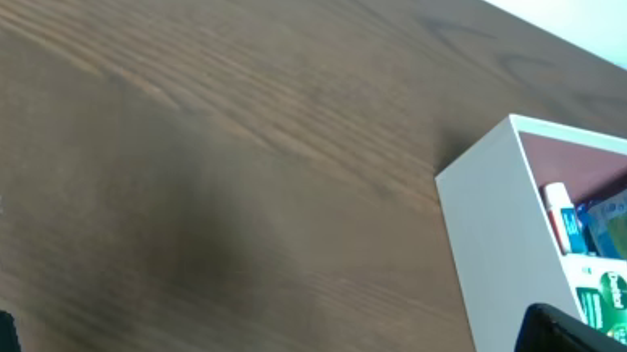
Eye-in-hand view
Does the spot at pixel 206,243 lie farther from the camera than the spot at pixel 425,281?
Nope.
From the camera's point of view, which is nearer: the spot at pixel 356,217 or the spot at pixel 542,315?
The spot at pixel 542,315.
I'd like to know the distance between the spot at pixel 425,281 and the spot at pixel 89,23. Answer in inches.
12.8 in.
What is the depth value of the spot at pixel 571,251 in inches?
17.4 in.
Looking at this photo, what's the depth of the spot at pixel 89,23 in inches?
15.4 in.
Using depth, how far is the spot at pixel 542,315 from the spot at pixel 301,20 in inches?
17.5 in.
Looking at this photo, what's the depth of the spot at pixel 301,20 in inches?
19.5 in.
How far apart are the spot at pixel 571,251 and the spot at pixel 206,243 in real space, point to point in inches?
11.5 in.
